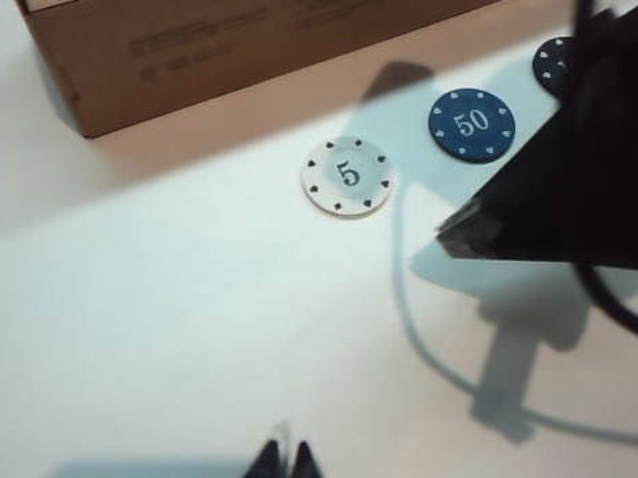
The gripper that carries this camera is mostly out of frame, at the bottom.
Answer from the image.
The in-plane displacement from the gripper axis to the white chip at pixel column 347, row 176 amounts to 0.9 cm right and 2.9 cm down.
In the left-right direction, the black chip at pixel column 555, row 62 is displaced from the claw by 10.6 cm right.
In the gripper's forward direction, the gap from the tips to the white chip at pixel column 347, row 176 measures 16.7 cm.
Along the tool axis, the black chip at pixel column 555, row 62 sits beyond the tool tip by 22.8 cm.
